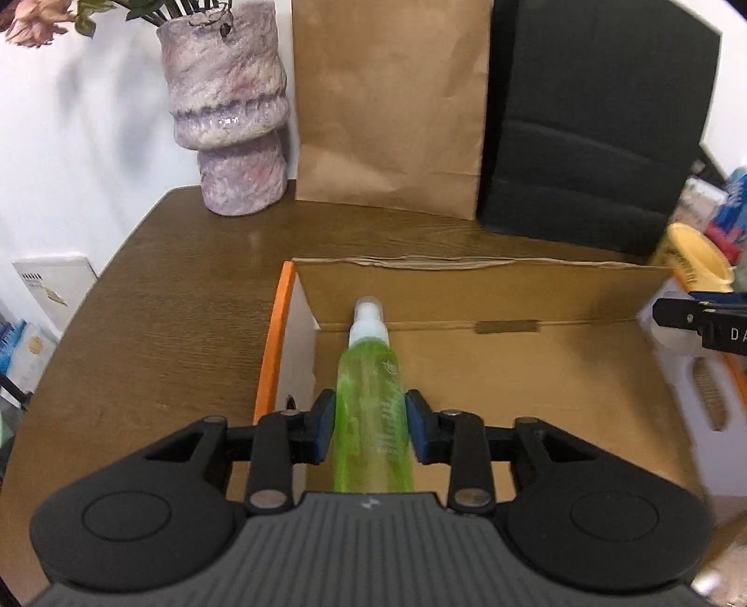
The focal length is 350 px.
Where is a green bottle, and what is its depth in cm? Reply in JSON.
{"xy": [372, 458], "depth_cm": 11.4}
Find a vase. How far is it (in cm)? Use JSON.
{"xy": [224, 72], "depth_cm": 24.0}
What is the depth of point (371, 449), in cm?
11.7
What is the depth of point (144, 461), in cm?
6.3
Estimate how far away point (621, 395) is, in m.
0.224
